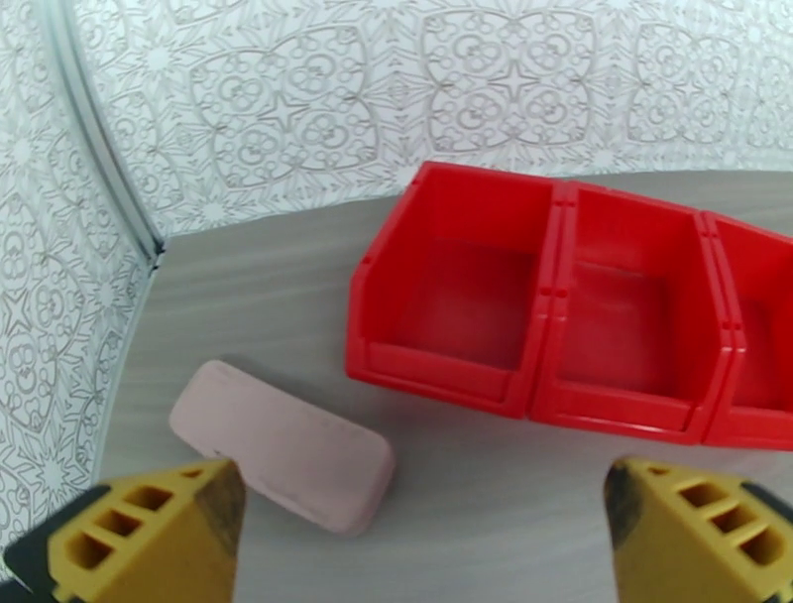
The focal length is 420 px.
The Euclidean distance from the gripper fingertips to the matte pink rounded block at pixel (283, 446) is 173 millimetres.
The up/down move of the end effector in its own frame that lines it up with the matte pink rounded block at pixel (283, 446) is 109 millimetres down.
